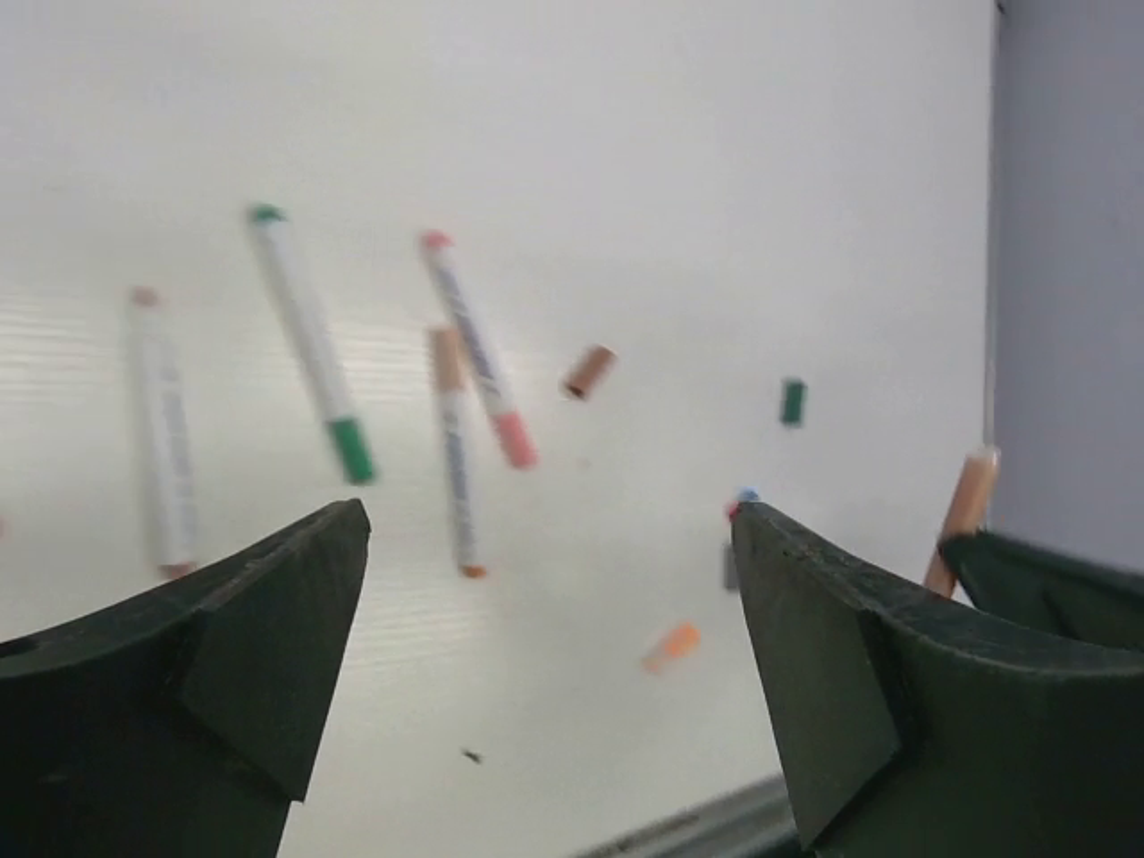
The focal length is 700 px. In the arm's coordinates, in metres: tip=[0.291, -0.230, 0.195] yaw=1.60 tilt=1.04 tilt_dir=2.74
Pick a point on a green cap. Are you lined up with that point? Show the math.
Green cap: pixel (347, 437)
Where the gripper would land if lowered straight down: (316, 485)
Offset right in the image ≈ 0.014 m
Offset up in the image ≈ 0.021 m
Image right, in the arm's axes = (cos(yaw), sin(yaw)) = (cos(1.60), sin(1.60)) = (-0.029, 1.000)
Image up, in the arm's axes = (-sin(yaw), cos(yaw)) = (-1.000, -0.029)
Move = offset right × image right + offset up × image up = 0.014 × (-0.029, 1.000) + 0.021 × (-1.000, -0.029) = (-0.021, 0.013) m
New position = tip + move = (0.291, -0.230) + (-0.021, 0.013) = (0.270, -0.217) m
Length of the move = √((-0.021)² + 0.013²) = 0.025 m
Lined up (within 0.02 m)? 0.025 ≥ 0.02, so no
